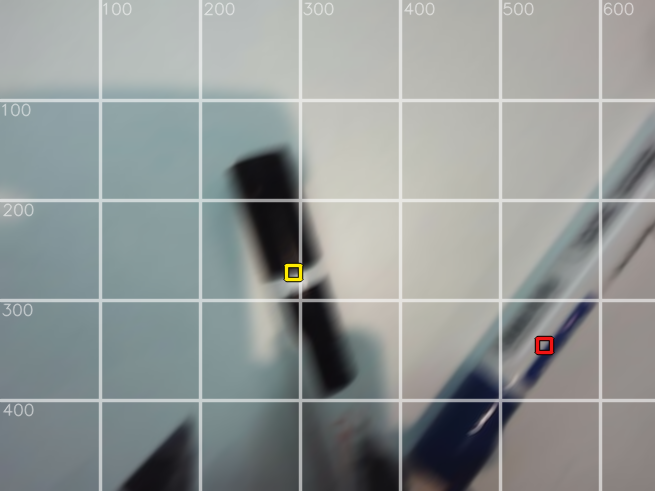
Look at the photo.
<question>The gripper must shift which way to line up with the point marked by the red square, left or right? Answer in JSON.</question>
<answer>{"result": "right"}</answer>
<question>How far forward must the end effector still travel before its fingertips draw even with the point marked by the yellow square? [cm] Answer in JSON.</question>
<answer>{"result_cm": 4.2}</answer>
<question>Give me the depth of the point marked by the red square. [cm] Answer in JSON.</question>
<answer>{"result_cm": 13.3}</answer>
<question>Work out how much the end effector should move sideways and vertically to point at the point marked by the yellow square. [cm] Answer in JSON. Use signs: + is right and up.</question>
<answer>{"right_cm": 0.1, "up_cm": 1.2}</answer>
